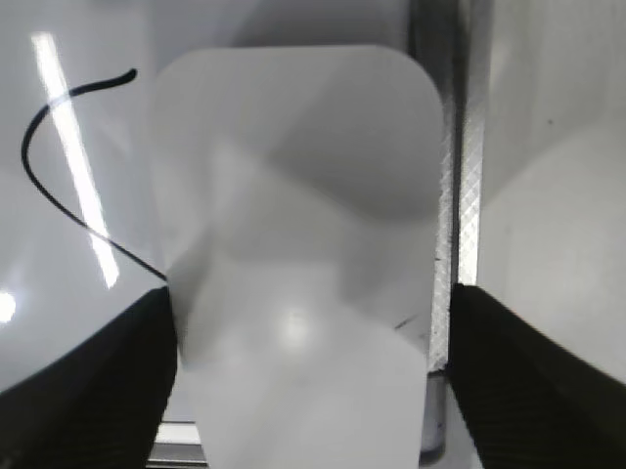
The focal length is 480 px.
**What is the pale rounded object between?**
Two dark gripper fingers

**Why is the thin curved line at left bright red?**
It isn't red; it's black

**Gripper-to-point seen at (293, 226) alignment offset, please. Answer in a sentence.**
Move the gripper 4mm to the left and 31mm up.

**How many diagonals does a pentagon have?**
Five diagonals

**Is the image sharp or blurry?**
Blurry

